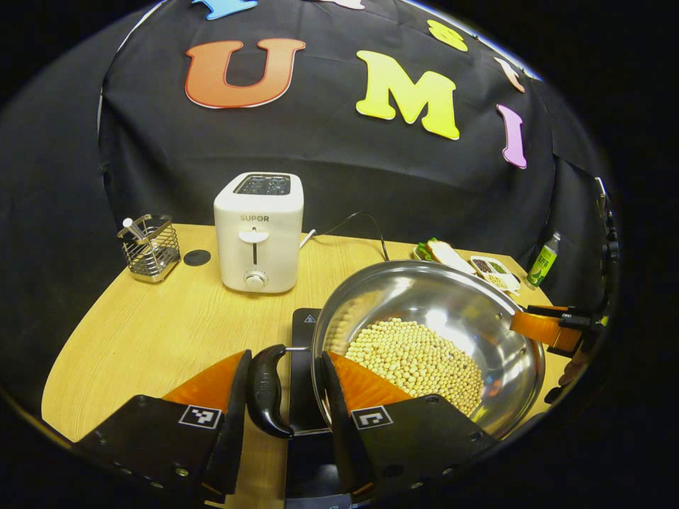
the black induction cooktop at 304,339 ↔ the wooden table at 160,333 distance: 186 mm
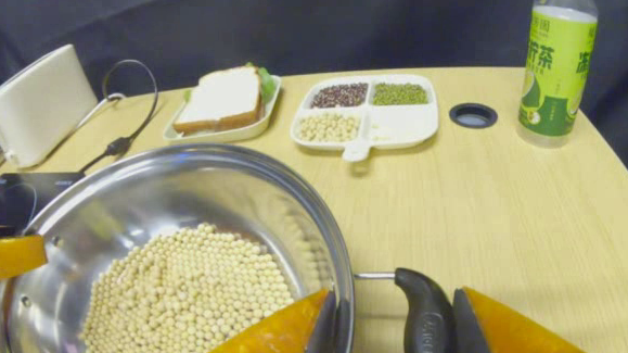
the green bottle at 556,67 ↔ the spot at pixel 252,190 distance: 269 mm
